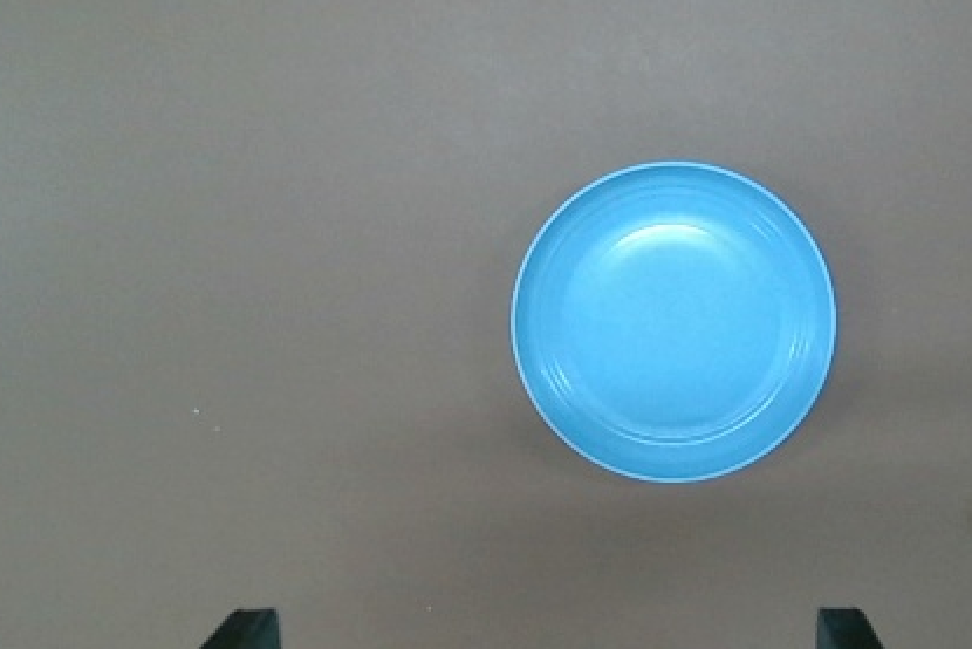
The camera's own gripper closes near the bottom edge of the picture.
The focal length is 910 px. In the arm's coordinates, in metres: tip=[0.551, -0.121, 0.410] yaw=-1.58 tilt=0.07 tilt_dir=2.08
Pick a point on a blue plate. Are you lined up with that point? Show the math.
Blue plate: at (675, 322)
Spot straight below the gripper: (632, 305)
Error right in the picture ≈ 0.027 m
Error up in the picture ≈ -0.011 m
Picture right, in the arm's axes = (cos(yaw), sin(yaw)) = (cos(-1.58), sin(-1.58)) = (-0.009, -1.000)
Picture up, in the arm's axes = (-sin(yaw), cos(yaw)) = (1.000, -0.009)
Move = error right · picture right + error up · picture up = 0.027 · (-0.009, -1.000) + (-0.011) · (1.000, -0.009) = (-0.011, -0.027) m
Target = tip + move = (0.551, -0.121) + (-0.011, -0.027) = (0.540, -0.148) m
Length of the move = √((-0.011)² + (-0.027)²) = 0.029 m
Lined up (within 0.02 m)? 0.029 ≥ 0.02, so no
